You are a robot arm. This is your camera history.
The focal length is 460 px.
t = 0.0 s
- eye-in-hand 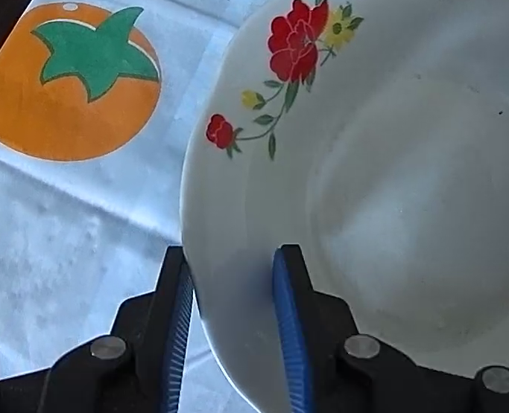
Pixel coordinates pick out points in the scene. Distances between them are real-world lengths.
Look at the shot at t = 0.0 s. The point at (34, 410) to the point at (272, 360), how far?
6.7 centimetres
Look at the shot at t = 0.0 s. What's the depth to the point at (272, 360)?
12.1 centimetres
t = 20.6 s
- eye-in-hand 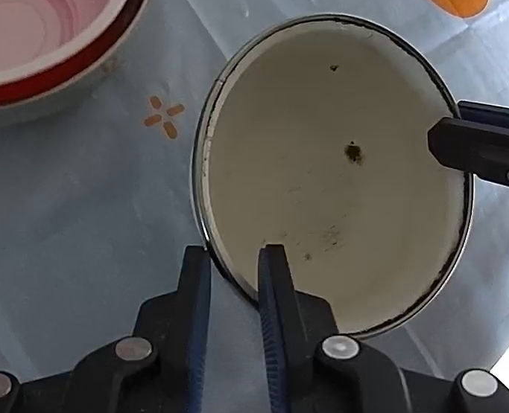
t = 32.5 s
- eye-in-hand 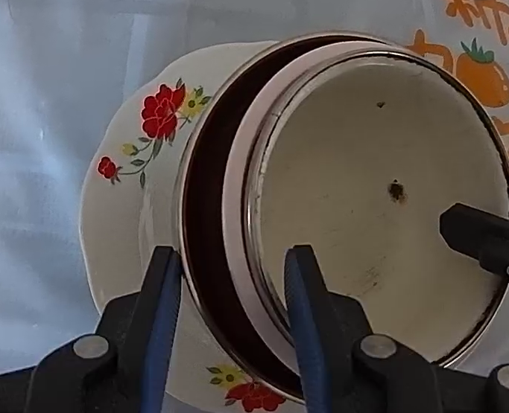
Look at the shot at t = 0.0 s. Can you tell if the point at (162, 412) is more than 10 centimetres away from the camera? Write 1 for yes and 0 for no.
0
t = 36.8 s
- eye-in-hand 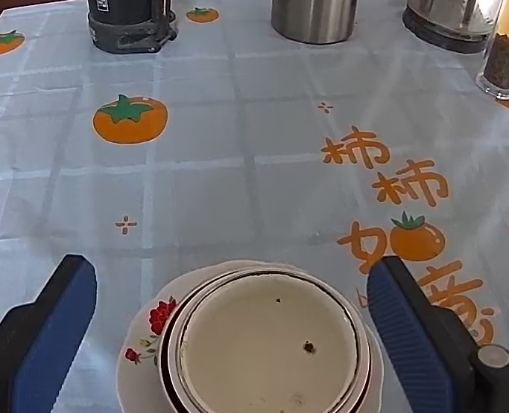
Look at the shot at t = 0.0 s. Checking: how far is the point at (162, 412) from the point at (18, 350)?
12.1 centimetres
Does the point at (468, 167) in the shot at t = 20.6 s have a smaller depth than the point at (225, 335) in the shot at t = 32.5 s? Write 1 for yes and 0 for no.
0
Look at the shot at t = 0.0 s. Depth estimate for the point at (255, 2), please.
20.1 centimetres
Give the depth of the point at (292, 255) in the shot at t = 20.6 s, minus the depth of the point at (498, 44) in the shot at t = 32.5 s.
-14.4 centimetres
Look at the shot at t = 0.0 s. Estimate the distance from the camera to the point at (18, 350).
16.2 centimetres
